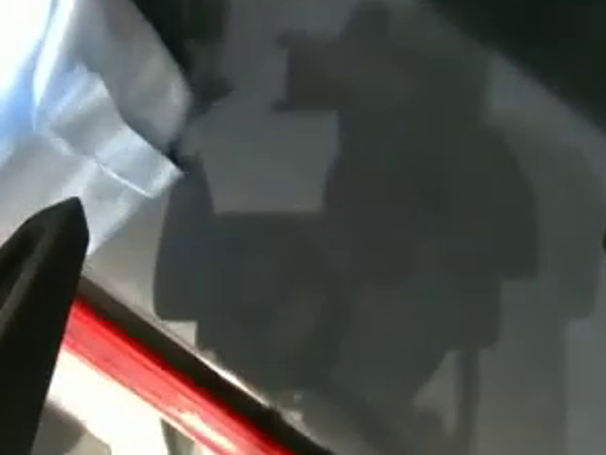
Quick check: how far is the surface at column 336, row 288 from the surface at column 547, row 46, in cm? No need to be exact. Answer: approximately 10 centimetres
If you stretched a string from the surface at column 286, row 431 straight to the surface at column 447, row 17, how long would it be, in cm? No need to be exact. Answer: approximately 14 centimetres
Distance between the surface at column 427, row 302 and the surface at column 174, row 358 please
Report lengths in cm. No need to be exact. Answer: approximately 8 centimetres
Is distance camera to the surface at column 336, row 288 smaller than 40 centimetres? Answer: yep
Let me know the depth of the surface at column 547, row 46. Report lengths in cm. No need to be exact. Answer: approximately 22 centimetres
i need the depth for the surface at column 174, row 358
Report lengths in cm. No need to be exact. Answer: approximately 20 centimetres
